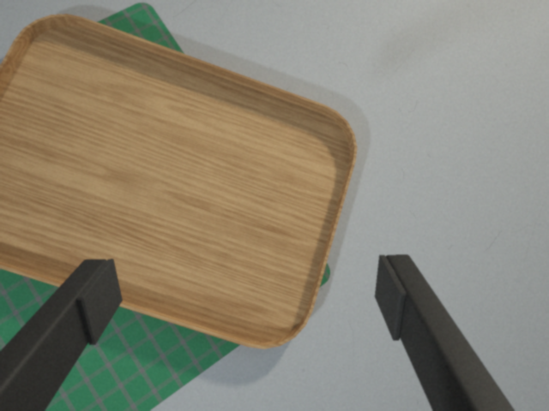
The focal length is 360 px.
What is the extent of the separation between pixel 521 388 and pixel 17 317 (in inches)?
14.63

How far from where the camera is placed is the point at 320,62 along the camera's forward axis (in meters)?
0.31

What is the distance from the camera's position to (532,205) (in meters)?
0.31

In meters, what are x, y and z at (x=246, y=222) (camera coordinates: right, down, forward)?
(-0.021, 0.013, 0.273)

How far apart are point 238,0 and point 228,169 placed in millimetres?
152

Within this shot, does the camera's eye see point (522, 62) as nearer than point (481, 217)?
No

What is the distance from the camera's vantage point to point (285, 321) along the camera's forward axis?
263 millimetres

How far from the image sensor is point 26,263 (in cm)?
25.0

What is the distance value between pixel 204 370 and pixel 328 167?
176mm

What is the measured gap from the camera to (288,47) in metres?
0.31

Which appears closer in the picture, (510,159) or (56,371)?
(56,371)

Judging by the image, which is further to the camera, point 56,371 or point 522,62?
point 522,62

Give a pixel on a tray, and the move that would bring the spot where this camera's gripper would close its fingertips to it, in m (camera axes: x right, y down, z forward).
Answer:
[168,179], offset (-0.070, -0.045, 0.146)

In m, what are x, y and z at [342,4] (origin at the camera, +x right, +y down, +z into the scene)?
(0.061, -0.179, 0.322)

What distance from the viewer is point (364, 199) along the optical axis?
11.46 inches

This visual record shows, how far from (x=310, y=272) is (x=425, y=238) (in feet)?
0.33

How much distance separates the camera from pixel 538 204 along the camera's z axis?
30.9 cm

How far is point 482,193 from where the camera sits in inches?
11.99
